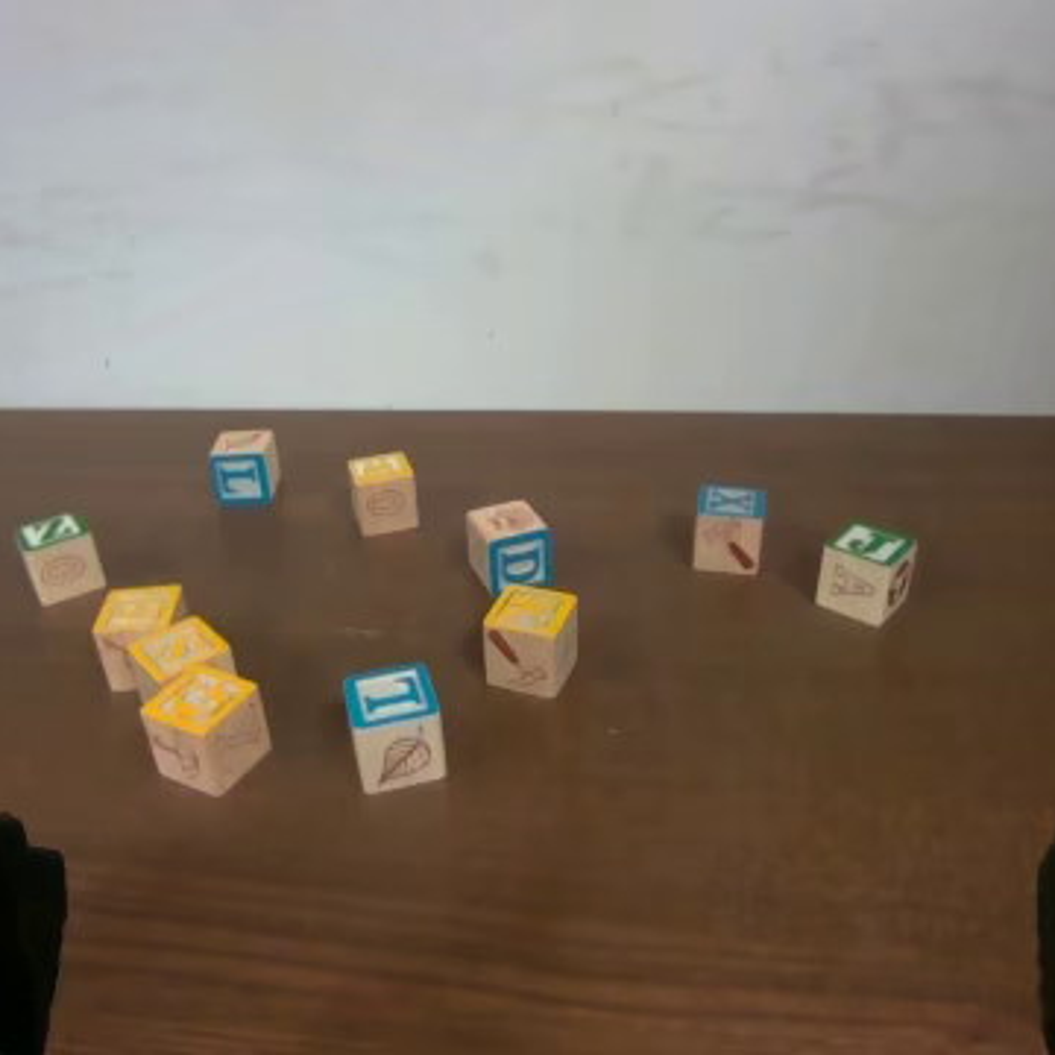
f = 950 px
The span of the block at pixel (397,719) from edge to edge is 3 cm.
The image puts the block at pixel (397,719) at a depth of 32 cm.
